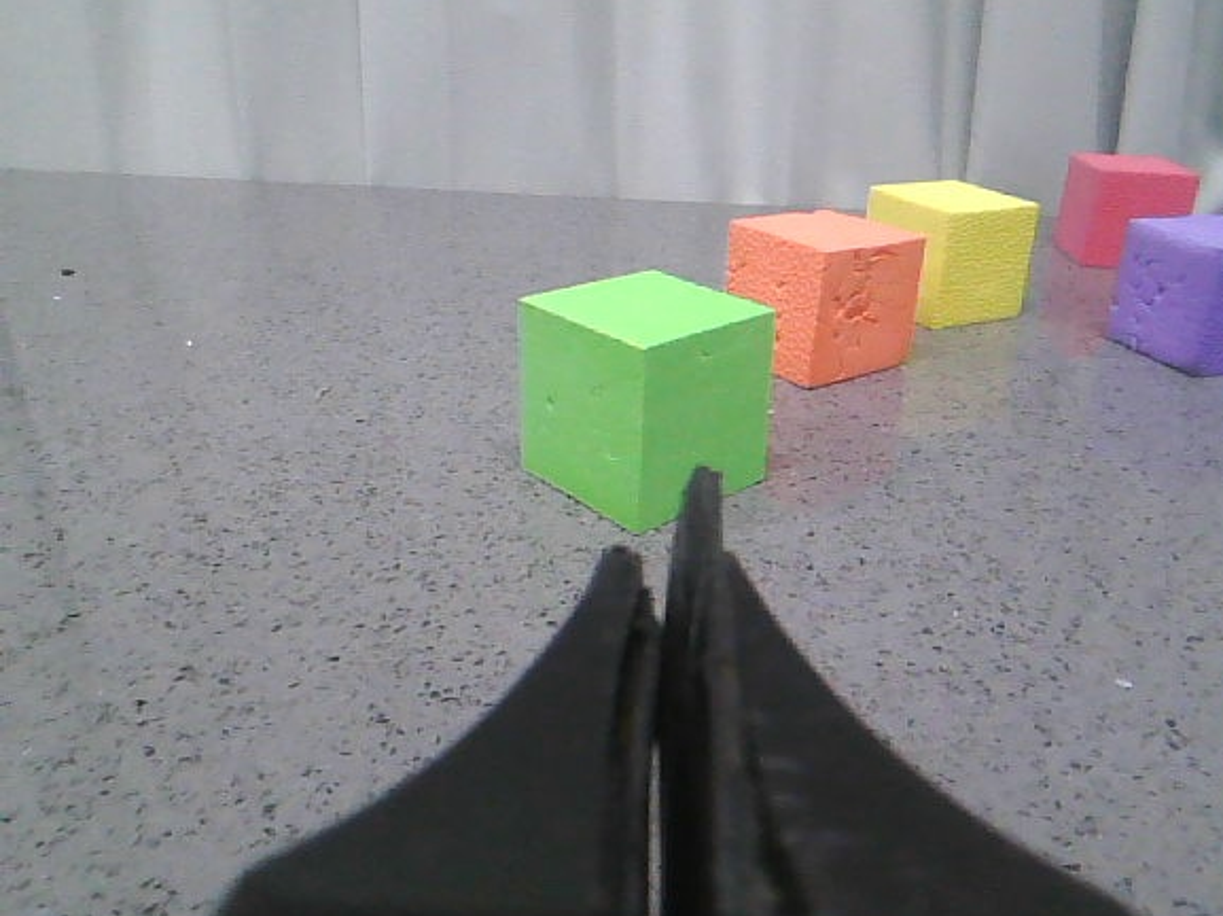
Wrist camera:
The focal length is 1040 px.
Setting something down next to the orange cube seen at (836, 274) but not between the orange cube seen at (836, 274) and the block seen at (647, 365), which side of the orange cube seen at (836, 274) should it go, right or left?
[A] left
[B] right
Answer: [B] right
If a sheet were pulled sideways across the picture so it covered the orange cube seen at (836, 274) before the block seen at (647, 365), which side would it come from, left or right?
[A] right
[B] left
Answer: [A] right
